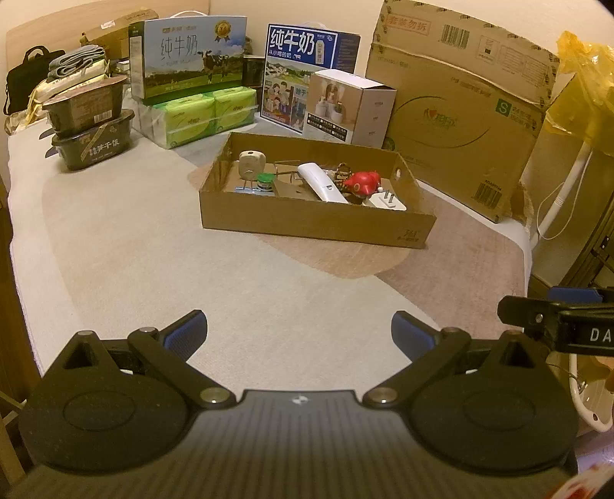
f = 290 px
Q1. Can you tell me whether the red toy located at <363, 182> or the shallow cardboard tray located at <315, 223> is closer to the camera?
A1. The shallow cardboard tray

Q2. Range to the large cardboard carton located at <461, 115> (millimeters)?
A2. Around 462 mm

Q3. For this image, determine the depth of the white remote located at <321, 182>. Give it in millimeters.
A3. Around 450 mm

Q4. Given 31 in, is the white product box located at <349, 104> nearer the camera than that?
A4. Yep

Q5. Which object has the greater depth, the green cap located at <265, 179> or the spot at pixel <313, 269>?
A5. The green cap located at <265, 179>

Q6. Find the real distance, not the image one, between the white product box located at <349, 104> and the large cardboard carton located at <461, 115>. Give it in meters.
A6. Around 0.229 m

